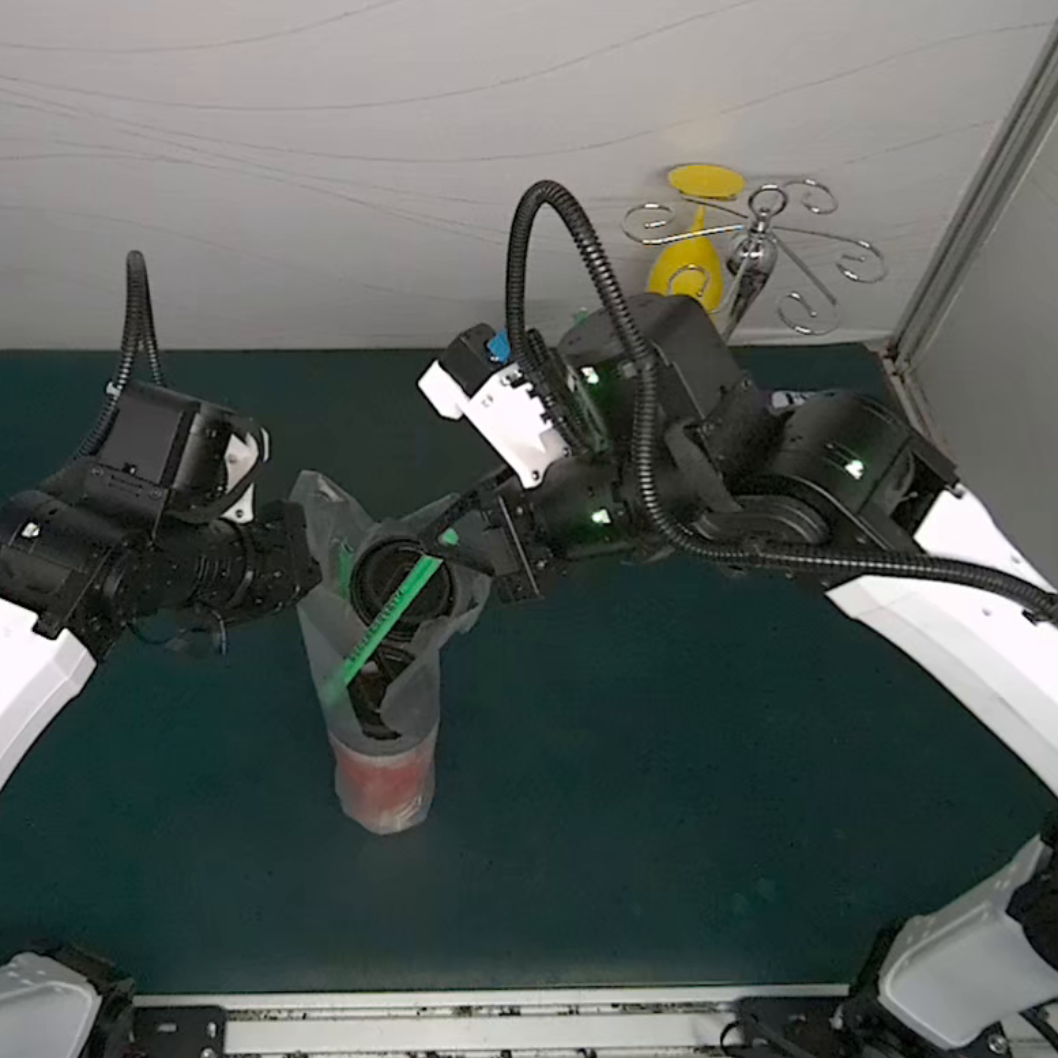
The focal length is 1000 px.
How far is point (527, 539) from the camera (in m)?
0.54
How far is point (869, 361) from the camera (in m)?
1.26
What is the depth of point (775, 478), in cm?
43.5
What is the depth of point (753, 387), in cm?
48.1
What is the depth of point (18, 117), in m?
1.02
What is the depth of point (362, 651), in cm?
70.1
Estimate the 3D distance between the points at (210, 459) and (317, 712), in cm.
27.0
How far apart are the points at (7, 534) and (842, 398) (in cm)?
40.2
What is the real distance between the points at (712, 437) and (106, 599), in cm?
29.9
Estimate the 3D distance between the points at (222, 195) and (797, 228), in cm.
59.0
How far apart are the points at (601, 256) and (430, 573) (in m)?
0.27
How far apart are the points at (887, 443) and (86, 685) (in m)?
0.40
